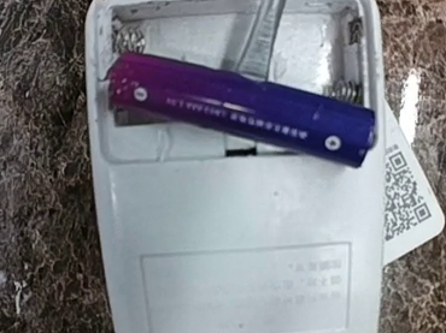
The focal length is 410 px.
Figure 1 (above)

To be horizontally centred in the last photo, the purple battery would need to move left.
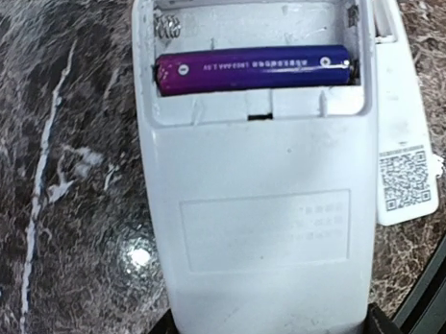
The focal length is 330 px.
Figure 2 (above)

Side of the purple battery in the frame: right.
